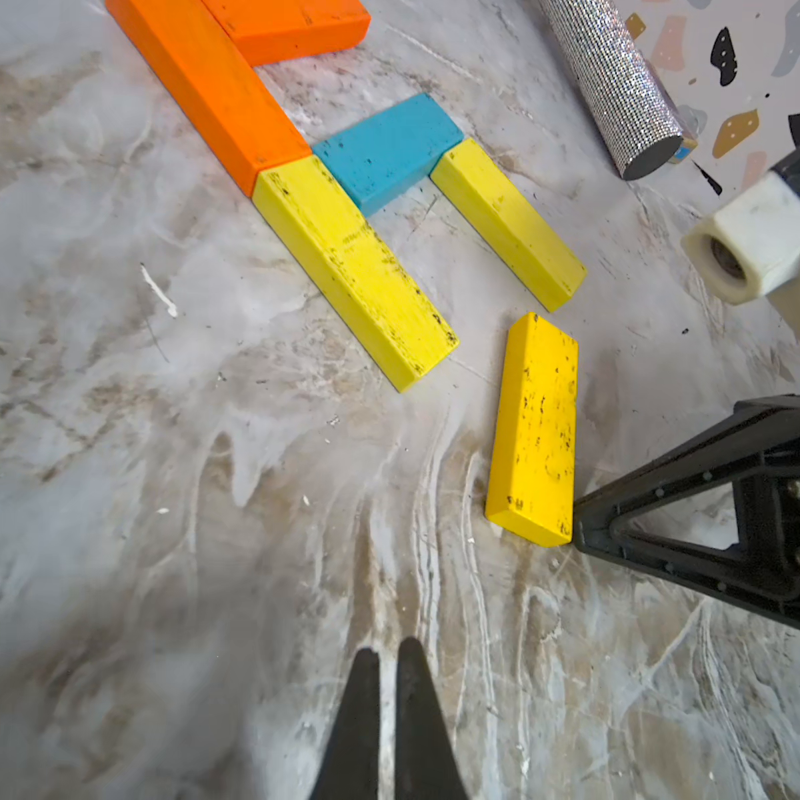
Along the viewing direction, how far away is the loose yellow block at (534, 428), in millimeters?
174 millimeters.
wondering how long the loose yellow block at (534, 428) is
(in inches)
3.6 inches.
